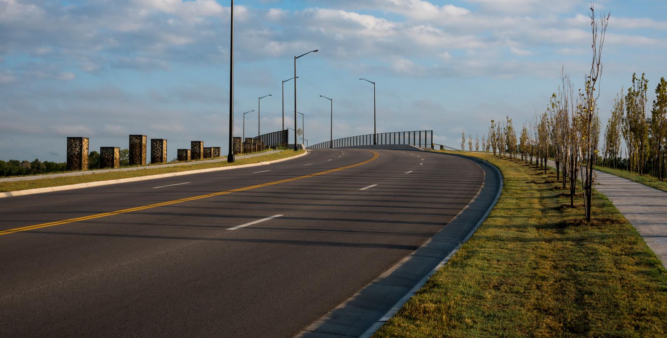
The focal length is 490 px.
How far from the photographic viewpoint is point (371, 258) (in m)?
8.08

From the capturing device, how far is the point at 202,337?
484 cm

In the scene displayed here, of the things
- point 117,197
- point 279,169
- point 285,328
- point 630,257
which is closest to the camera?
point 285,328

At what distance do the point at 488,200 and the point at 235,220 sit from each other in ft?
26.4

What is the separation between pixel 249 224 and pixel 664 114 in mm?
28349

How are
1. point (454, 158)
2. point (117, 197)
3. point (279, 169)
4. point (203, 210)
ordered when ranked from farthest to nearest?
point (454, 158) → point (279, 169) → point (117, 197) → point (203, 210)

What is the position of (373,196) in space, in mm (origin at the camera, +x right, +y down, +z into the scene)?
(1262, 870, 15508)

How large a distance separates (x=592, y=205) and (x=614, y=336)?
9317mm

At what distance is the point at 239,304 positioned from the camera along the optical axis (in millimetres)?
5789

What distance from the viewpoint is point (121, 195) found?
51.8 feet

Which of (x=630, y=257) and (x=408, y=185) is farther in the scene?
(x=408, y=185)

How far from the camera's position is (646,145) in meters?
31.6

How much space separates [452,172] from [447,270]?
1925 centimetres

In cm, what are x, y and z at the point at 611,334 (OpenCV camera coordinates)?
(262, 156, 466)

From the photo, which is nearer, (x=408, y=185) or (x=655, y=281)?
(x=655, y=281)

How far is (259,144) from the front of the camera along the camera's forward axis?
56156 mm

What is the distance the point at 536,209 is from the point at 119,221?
33.2ft

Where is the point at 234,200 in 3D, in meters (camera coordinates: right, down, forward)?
(-2.88, 0.90, 14.40)

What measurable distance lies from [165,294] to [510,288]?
4250 mm

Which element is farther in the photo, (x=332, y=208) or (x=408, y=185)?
(x=408, y=185)

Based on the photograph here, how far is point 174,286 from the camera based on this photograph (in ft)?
21.0

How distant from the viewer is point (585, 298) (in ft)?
18.7

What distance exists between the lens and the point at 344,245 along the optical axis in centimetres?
895
